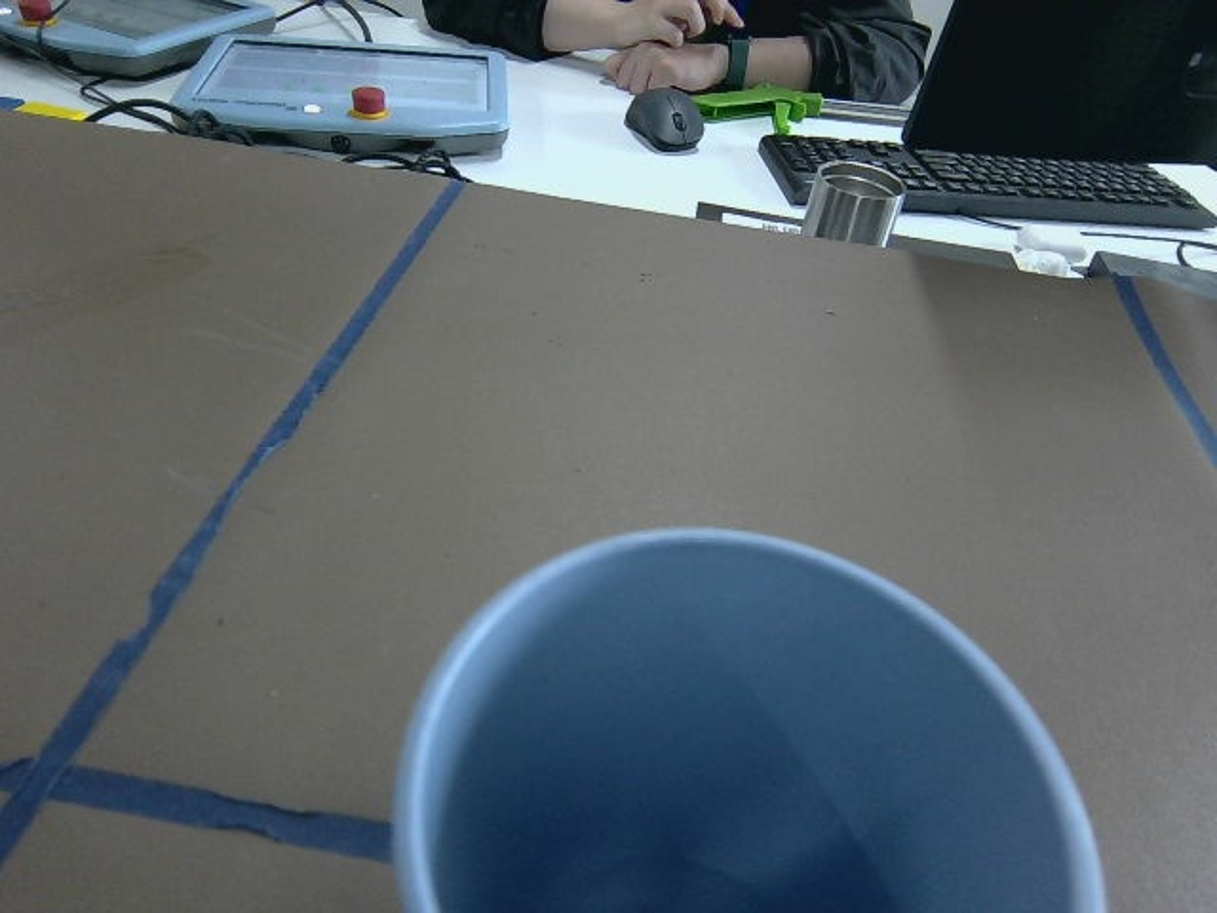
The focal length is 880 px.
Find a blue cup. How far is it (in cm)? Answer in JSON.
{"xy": [573, 731], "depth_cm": 17.0}
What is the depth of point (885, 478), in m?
0.362
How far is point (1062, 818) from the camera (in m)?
0.125
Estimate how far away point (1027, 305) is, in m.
0.492
